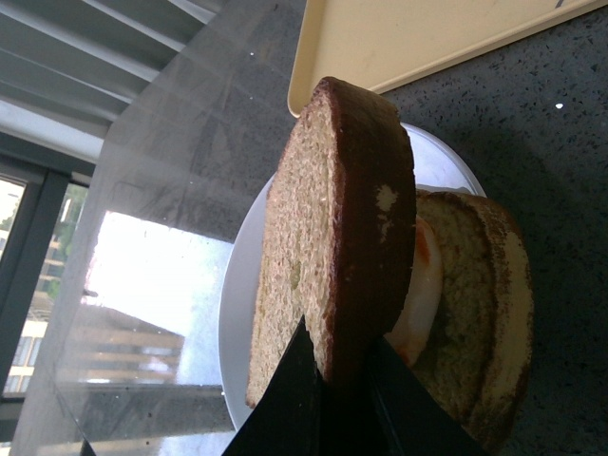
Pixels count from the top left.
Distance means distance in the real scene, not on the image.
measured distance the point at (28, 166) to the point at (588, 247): 1.52 m.
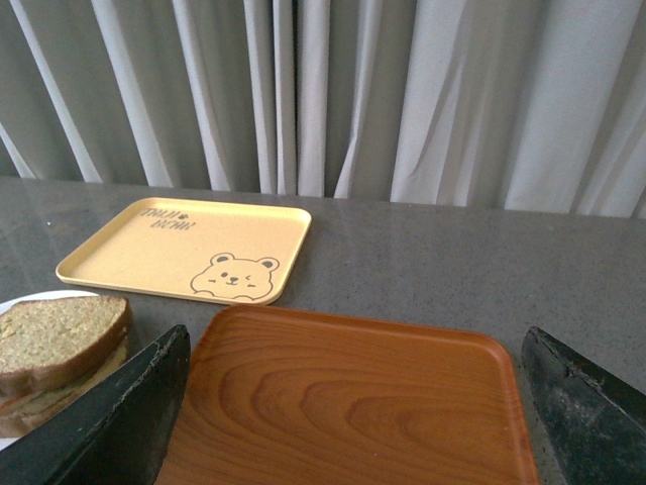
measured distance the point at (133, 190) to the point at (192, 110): 0.19 m.
